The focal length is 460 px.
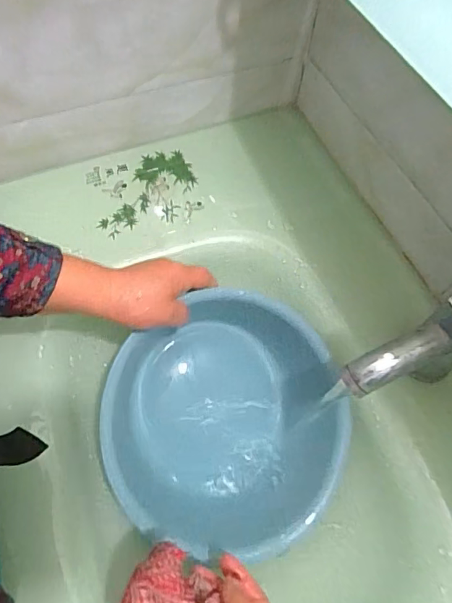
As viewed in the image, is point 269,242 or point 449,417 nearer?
point 449,417

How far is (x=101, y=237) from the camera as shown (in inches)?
22.41

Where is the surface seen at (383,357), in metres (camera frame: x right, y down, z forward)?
(0.126, 0.039, 0.417)

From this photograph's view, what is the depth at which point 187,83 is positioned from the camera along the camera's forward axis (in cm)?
57.0

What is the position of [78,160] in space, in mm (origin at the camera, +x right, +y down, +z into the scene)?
(-214, -206, 610)

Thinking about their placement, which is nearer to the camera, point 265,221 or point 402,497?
point 402,497

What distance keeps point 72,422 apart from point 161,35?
0.449 meters

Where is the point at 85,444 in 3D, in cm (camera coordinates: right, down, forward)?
(-15.3, 14.1, 50.6)

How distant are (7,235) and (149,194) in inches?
10.29

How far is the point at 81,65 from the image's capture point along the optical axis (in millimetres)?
489

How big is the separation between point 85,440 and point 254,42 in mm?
517

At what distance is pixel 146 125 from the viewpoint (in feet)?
2.036

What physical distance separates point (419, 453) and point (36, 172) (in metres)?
0.560

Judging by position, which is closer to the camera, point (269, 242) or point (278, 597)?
point (278, 597)

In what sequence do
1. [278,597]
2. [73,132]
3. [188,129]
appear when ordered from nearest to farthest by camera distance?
[278,597] → [73,132] → [188,129]

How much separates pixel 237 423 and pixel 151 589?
23.1cm

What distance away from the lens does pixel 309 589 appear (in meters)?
0.498

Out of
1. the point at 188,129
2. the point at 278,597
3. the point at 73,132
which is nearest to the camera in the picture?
the point at 278,597

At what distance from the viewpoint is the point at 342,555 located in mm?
505

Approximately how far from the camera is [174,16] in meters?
0.472

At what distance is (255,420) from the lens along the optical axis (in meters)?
0.573

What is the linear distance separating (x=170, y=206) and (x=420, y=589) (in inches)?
17.76

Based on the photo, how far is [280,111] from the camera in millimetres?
671
